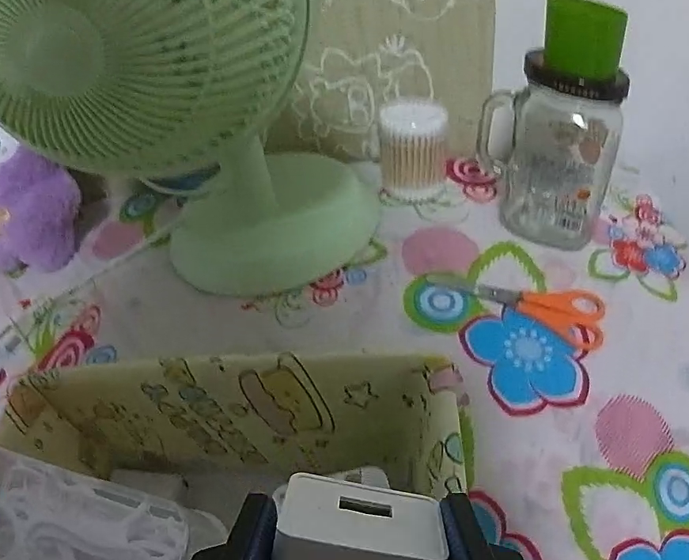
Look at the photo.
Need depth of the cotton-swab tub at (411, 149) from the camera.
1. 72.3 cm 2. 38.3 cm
2
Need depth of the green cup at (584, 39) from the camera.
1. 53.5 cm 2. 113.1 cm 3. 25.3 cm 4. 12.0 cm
3
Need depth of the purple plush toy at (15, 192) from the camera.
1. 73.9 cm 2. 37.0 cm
2
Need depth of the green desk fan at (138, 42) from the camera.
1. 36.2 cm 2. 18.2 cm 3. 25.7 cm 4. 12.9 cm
2
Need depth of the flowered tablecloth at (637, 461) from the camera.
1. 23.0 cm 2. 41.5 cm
1
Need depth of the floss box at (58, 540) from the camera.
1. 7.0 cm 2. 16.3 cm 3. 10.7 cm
3
